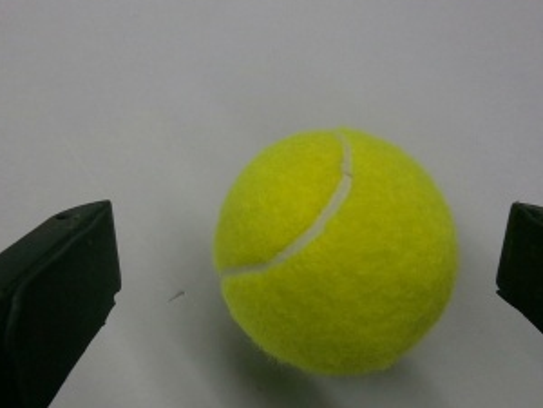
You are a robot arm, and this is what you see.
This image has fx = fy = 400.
From the lens, the tennis ball is about 83 mm away.
The width across the tennis ball works out to 58 mm.
